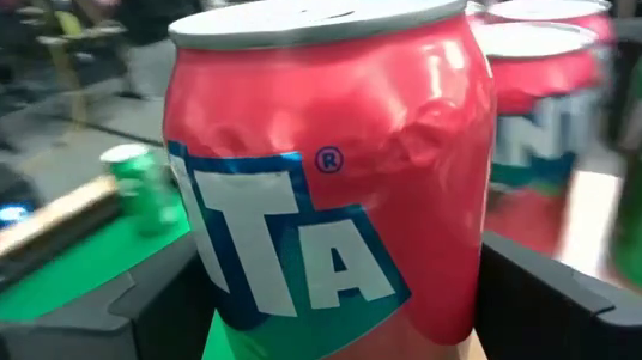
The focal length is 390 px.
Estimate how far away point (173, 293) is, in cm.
7.1
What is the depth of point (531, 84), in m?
0.16
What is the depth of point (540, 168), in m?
0.17
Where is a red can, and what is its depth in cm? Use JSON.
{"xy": [329, 190], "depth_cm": 5.9}
